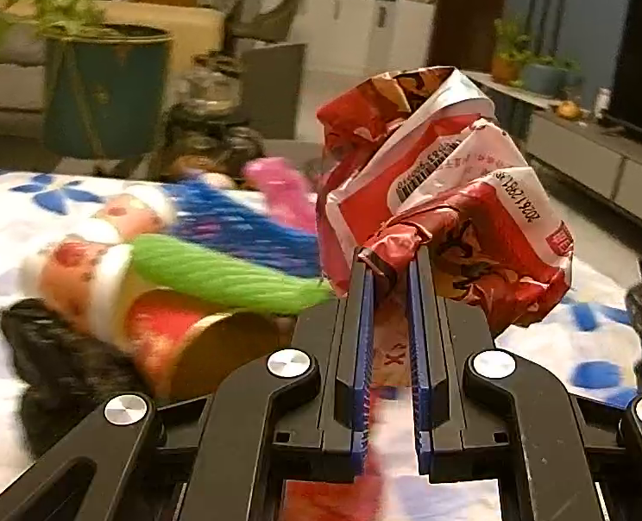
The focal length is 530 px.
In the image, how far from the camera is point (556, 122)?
2099 millimetres

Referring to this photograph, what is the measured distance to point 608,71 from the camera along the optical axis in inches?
86.25

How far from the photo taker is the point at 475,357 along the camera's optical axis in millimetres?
85

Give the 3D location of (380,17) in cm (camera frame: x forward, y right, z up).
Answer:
(439.3, 51.2, 219.3)

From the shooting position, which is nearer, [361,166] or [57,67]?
[361,166]

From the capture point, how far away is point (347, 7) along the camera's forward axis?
4.467 meters

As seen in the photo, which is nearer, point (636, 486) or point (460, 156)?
point (636, 486)

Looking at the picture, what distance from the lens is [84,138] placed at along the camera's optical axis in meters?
0.570

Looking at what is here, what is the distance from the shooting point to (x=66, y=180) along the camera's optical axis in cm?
50.9

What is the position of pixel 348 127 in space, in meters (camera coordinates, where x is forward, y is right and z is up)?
(0.161, 0.008, 0.042)

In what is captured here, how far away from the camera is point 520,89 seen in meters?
2.472

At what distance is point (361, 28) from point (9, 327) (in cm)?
490.8

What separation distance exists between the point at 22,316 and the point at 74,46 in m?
0.423

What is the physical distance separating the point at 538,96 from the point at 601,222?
0.774 meters

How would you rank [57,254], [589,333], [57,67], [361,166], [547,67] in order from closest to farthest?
[361,166] < [57,254] < [589,333] < [57,67] < [547,67]

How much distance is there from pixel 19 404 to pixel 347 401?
207 millimetres

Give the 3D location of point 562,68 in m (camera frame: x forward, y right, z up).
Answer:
(2.354, 1.232, 0.950)

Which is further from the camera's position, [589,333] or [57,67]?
[57,67]

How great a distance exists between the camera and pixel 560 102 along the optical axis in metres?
2.231

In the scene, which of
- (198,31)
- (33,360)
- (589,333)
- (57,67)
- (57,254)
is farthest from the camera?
(198,31)

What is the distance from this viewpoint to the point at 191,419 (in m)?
0.087

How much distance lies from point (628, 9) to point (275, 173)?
7.378 ft

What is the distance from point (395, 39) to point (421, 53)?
0.263 meters
